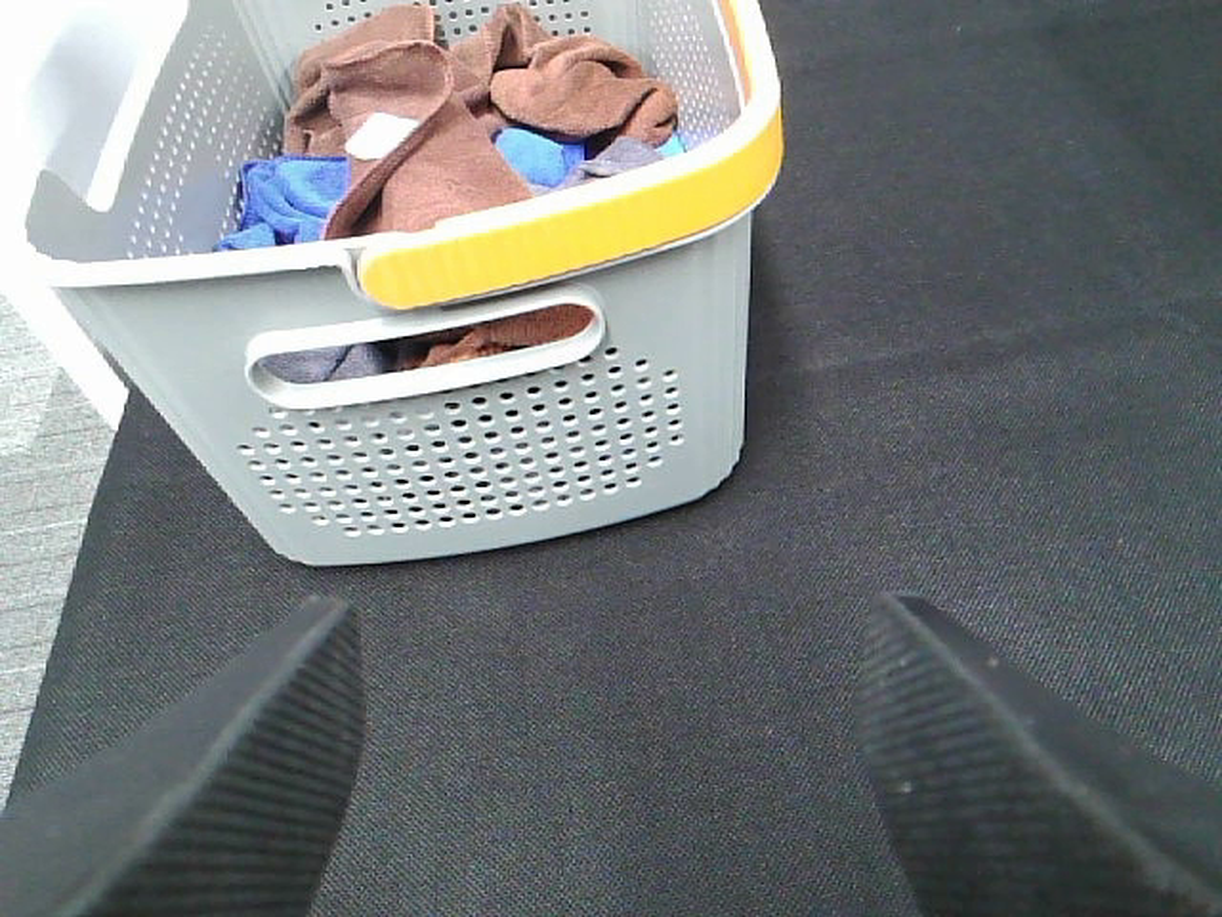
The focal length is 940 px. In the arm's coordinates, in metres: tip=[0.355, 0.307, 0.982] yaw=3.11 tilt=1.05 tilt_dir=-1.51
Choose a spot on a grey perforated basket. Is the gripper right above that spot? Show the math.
Grey perforated basket: pixel (497, 449)
Where the gripper would land: below the picture
Offset right in the picture ≈ -0.062 m
Offset up in the picture ≈ 0.164 m
Picture right, in the arm's axes = (cos(yaw), sin(yaw)) = (cos(3.11), sin(3.11)) = (-1.000, 0.032)
Picture up, in the arm's axes = (-sin(yaw), cos(yaw)) = (-0.032, -1.000)
Move = offset right × picture right + offset up × picture up = -0.062 × (-1.000, 0.032) + 0.164 × (-0.032, -1.000) = (0.057, -0.166) m
Target = tip + move = (0.355, 0.307) + (0.057, -0.166) = (0.412, 0.141) m
Distance to move = √(0.057² + (-0.166)²) = 0.176 m
Lined up (within 0.02 m)? 0.176 ≥ 0.02, so no
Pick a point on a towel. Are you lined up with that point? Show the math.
Towel: pixel (449, 172)
Where the gripper would land: below the picture
Offset right in the picture ≈ -0.094 m
Offset up in the picture ≈ 0.320 m
Picture right, in the arm's axes = (cos(yaw), sin(yaw)) = (cos(3.11), sin(3.11)) = (-1.000, 0.032)
Picture up, in the arm's axes = (-sin(yaw), cos(yaw)) = (-0.032, -1.000)
Move = offset right × picture right + offset up × picture up = -0.094 × (-1.000, 0.032) + 0.320 × (-0.032, -1.000) = (0.084, -0.323) m
Target = tip + move = (0.355, 0.307) + (0.084, -0.323) = (0.439, -0.016) m
Distance to move = √(0.084² + (-0.323)²) = 0.334 m
Lined up (within 0.02 m)? 0.334 ≥ 0.02, so no
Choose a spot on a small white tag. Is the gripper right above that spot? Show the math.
Small white tag: pixel (377, 134)
Where the gripper would land: below the picture
Offset right in the picture ≈ -0.133 m
Offset up in the picture ≈ 0.350 m
Picture right, in the arm's axes = (cos(yaw), sin(yaw)) = (cos(3.11), sin(3.11)) = (-1.000, 0.032)
Picture up, in the arm's axes = (-sin(yaw), cos(yaw)) = (-0.032, -1.000)
Move = offset right × picture right + offset up × picture up = -0.133 × (-1.000, 0.032) + 0.350 × (-0.032, -1.000) = (0.122, -0.354) m
Target = tip + move = (0.355, 0.307) + (0.122, -0.354) = (0.477, -0.047) m
Distance to move = √(0.122² + (-0.354)²) = 0.374 m
Lined up (within 0.02 m)? 0.374 ≥ 0.02, so no
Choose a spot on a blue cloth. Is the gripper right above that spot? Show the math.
Blue cloth: pixel (285, 193)
Where the gripper would land: below the picture
Offset right in the picture ≈ -0.191 m
Offset up in the picture ≈ 0.348 m
Picture right, in the arm's axes = (cos(yaw), sin(yaw)) = (cos(3.11), sin(3.11)) = (-1.000, 0.032)
Picture up, in the arm's axes = (-sin(yaw), cos(yaw)) = (-0.032, -1.000)
Move = offset right × picture right + offset up × picture up = -0.191 × (-1.000, 0.032) + 0.348 × (-0.032, -1.000) = (0.180, -0.354) m
Target = tip + move = (0.355, 0.307) + (0.180, -0.354) = (0.535, -0.047) m
Distance to move = √(0.180² + (-0.354)²) = 0.397 m
Lined up (within 0.02 m)? 0.397 ≥ 0.02, so no
